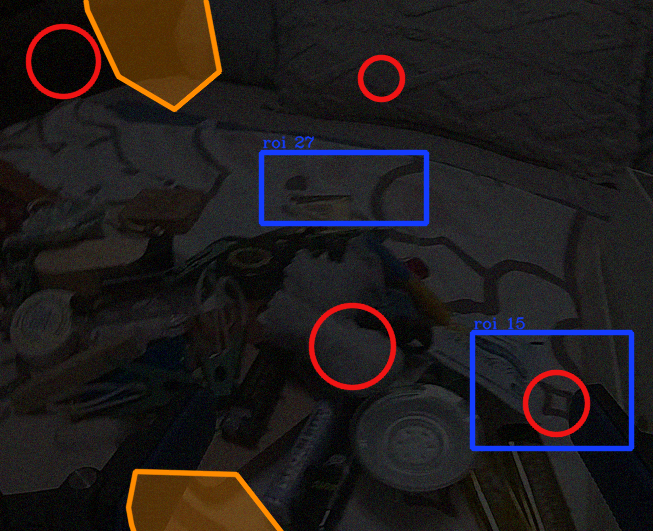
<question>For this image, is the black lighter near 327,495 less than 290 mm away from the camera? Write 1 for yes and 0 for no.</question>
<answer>1</answer>
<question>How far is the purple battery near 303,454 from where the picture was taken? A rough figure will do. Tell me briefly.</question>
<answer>About 173 mm.</answer>
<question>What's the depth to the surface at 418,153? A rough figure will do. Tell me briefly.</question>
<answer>598 mm or so.</answer>
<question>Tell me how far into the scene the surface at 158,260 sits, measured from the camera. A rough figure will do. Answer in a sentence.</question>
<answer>It's 300 mm away.</answer>
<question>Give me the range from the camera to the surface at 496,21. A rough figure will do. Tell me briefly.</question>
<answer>570 mm.</answer>
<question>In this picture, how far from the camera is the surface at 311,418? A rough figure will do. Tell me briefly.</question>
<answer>Close to 190 mm.</answer>
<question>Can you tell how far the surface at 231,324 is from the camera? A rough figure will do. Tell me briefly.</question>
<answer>About 241 mm.</answer>
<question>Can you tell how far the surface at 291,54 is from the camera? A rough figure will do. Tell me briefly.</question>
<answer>Close to 702 mm.</answer>
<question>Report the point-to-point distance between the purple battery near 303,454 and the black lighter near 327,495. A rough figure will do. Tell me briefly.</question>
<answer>Around 21 mm.</answer>
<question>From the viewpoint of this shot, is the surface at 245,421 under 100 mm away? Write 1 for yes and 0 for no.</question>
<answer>0</answer>
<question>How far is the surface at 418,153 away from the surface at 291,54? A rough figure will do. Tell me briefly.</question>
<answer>Straight line: 314 mm.</answer>
